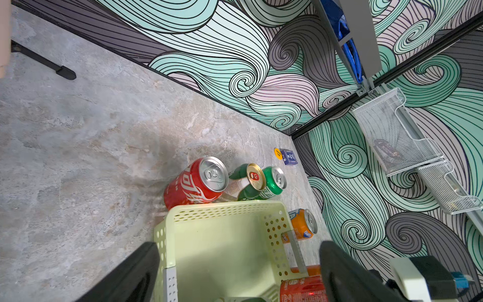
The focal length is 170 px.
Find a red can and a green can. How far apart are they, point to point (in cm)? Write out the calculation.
Red can: at (200, 184), depth ~ 23.8 cm
Green can: at (274, 174), depth ~ 37.9 cm
Offset across the image ~ 13.4 cm
Depth offset = 37.9 - 23.8 = 14.1 cm
Distance = sqrt(offset across the image**2 + depth offset**2) = sqrt(13.4**2 + 14.1**2) = 19.5 cm
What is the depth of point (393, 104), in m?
0.61
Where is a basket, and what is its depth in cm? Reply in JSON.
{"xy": [220, 246], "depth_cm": 33.5}
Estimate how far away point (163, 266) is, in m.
0.21
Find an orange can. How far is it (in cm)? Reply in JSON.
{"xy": [302, 218], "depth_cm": 38.8}
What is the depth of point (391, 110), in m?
0.61
